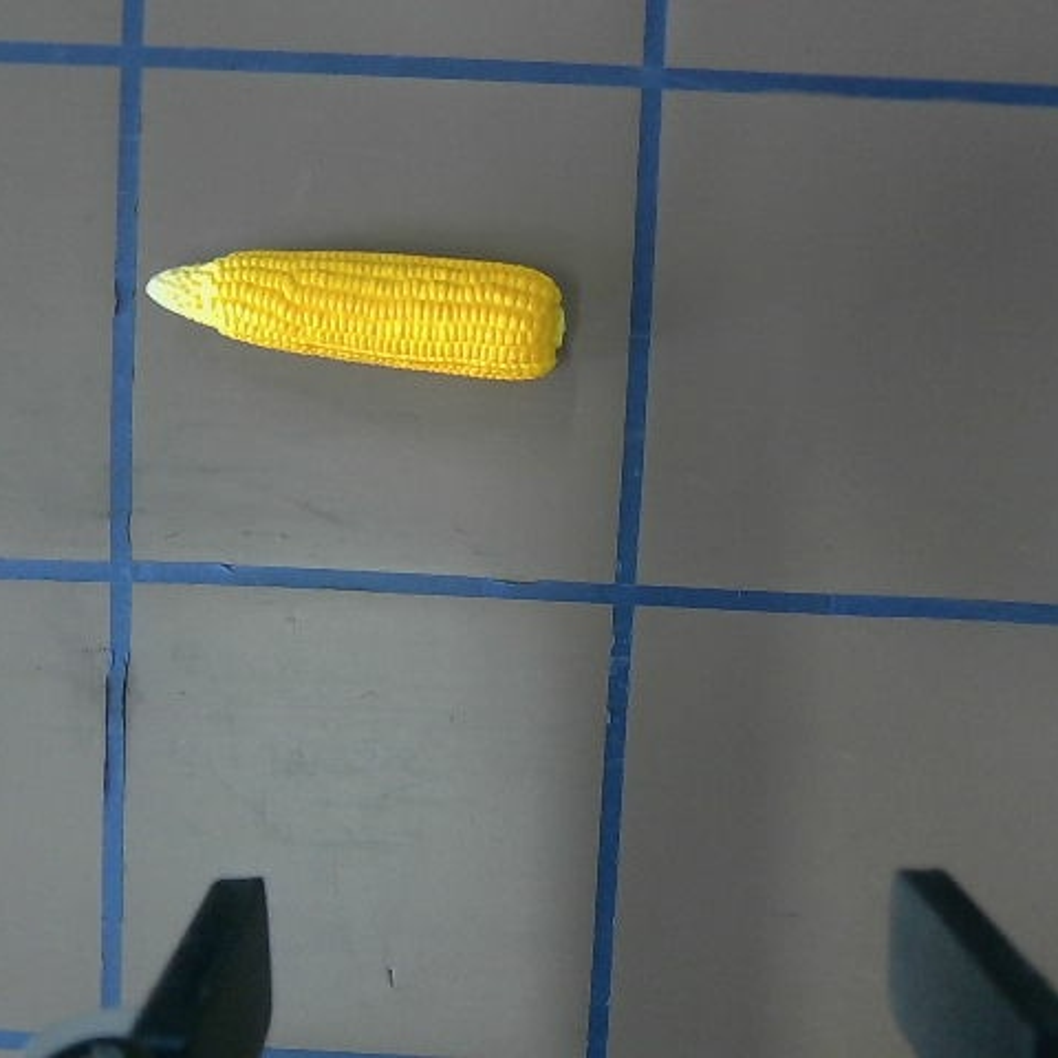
Input: length the corn please
Output: 18.3 cm
Input: Does the corn fit in 7.2 cm of space side to side?
Output: yep
Input: What distance is the corn from the camera at?
Output: 43.1 cm
